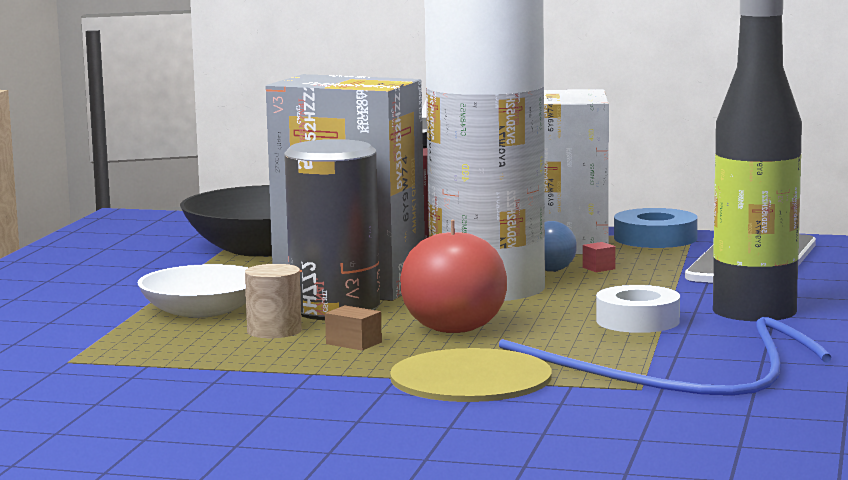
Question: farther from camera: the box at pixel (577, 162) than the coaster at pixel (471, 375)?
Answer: yes

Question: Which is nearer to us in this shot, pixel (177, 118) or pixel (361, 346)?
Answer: pixel (361, 346)

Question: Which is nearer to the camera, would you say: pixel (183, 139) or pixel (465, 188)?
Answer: pixel (465, 188)

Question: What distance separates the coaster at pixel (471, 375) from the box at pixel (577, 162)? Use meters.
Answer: 0.36 m

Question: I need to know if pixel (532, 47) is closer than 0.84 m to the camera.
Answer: no

